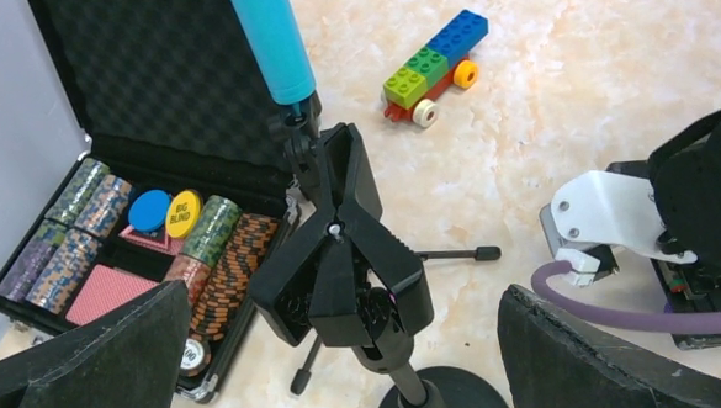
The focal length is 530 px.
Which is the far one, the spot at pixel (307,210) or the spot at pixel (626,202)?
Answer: the spot at pixel (307,210)
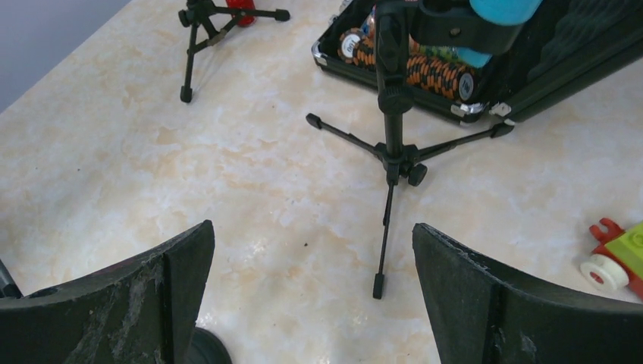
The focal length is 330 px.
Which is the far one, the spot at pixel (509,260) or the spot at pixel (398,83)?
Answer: the spot at pixel (509,260)
